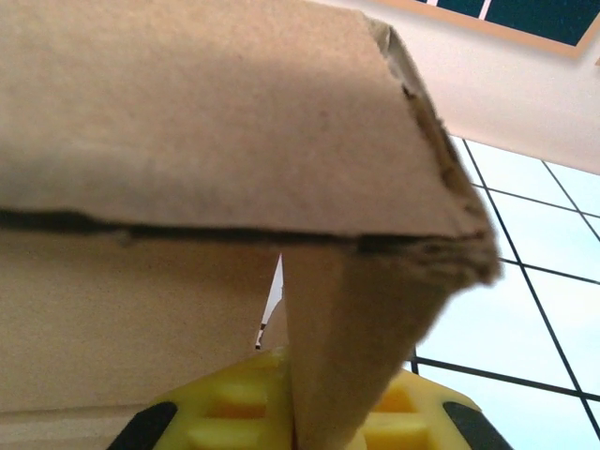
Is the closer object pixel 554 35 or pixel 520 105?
pixel 554 35

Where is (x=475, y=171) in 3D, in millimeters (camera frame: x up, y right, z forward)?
(59, 180, 376)

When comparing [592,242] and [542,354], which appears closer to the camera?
[542,354]

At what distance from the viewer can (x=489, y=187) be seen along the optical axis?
1.173 ft

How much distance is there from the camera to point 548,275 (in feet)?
0.914

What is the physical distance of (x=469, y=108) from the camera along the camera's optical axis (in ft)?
1.441

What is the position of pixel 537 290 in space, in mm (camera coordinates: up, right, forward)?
(-44, 171, 263)

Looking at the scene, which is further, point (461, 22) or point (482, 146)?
point (482, 146)

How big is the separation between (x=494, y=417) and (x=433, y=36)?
1.224ft

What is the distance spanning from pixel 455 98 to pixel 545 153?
14.1cm

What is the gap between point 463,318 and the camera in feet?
0.752

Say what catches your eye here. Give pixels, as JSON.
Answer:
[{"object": "folded panel", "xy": [216, 113]}]

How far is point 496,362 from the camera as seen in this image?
21.0cm

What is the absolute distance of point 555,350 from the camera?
0.226 metres

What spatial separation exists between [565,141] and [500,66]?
13.5 centimetres

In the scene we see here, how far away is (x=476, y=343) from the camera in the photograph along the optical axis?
0.217 metres

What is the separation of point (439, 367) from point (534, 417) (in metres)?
0.052

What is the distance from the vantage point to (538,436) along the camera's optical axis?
183mm
